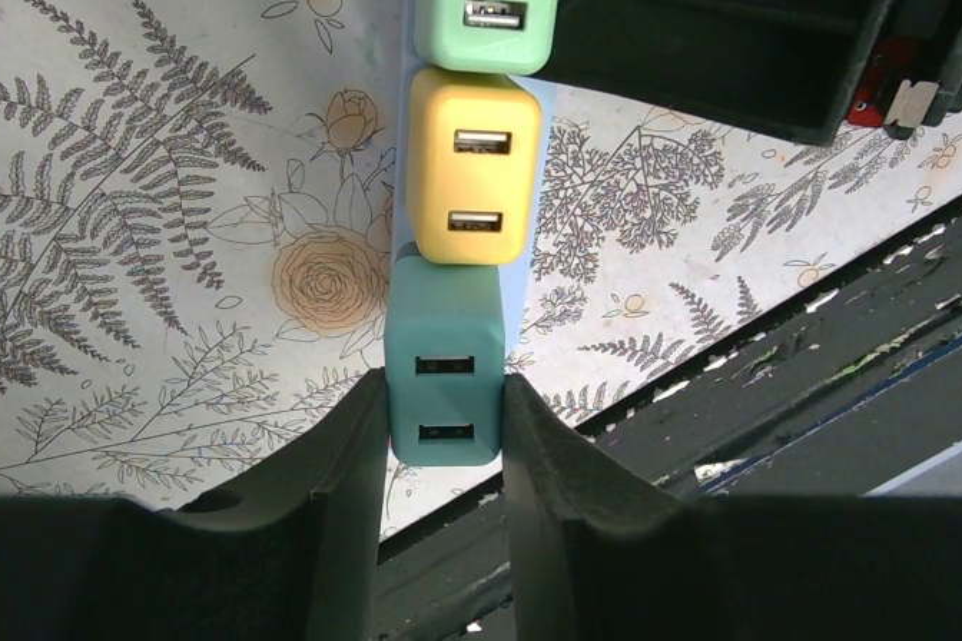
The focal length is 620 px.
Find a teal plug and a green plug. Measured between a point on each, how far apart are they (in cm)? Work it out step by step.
Teal plug: at (445, 334), depth ≈ 12.6 cm
Green plug: at (488, 12), depth ≈ 12.1 cm
Offset across the image ≈ 6.4 cm
Depth offset = 12.6 − 12.1 = 0.5 cm
Straight-line distance = √(offset across the image² + depth offset²) = √(6.4² + 0.5²) = 6.4 cm
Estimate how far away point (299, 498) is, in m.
0.07
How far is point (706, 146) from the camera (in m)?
0.22
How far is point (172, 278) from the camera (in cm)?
21.1
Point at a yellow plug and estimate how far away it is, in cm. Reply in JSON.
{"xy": [467, 183], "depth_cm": 13.6}
